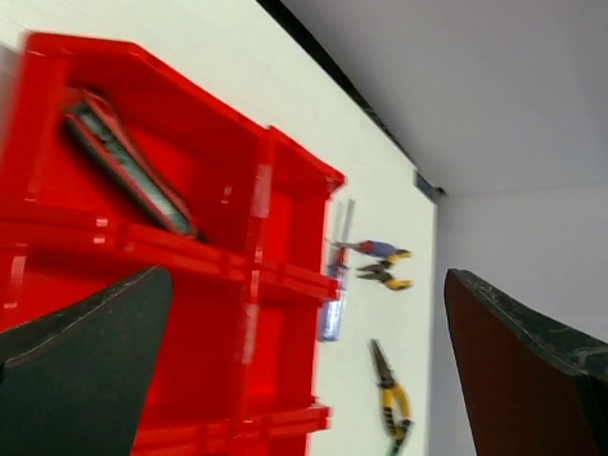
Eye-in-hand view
- the spot at pixel x=381, y=325 camera distance (cm): 76.0
- the spot at pixel x=546, y=225 or the spot at pixel x=49, y=452 in front: spot at pixel x=49, y=452
- the spot at pixel x=17, y=73 vs the spot at pixel x=534, y=34 closest: spot at pixel x=17, y=73
- camera proximity the spot at pixel x=567, y=175 vs the spot at pixel x=437, y=71: spot at pixel x=437, y=71
